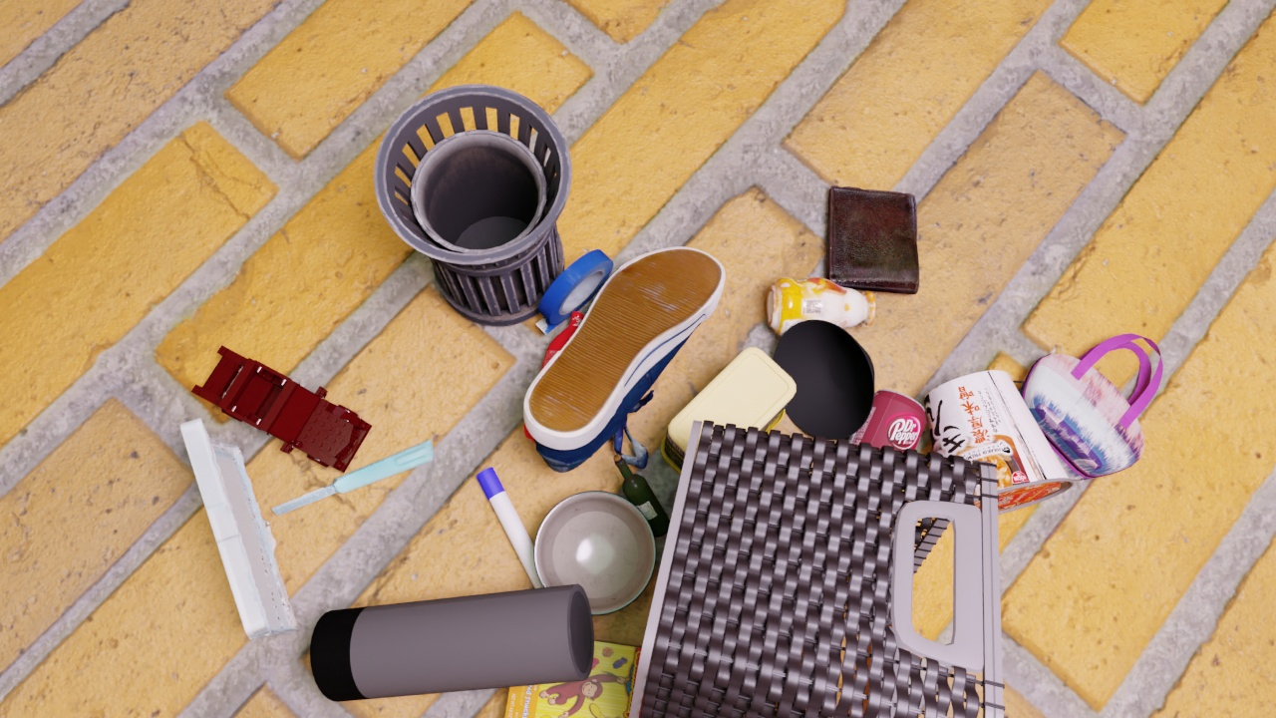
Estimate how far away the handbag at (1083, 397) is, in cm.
95.2
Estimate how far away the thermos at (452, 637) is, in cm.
82.4
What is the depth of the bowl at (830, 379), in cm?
93.3
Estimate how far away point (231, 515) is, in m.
0.821
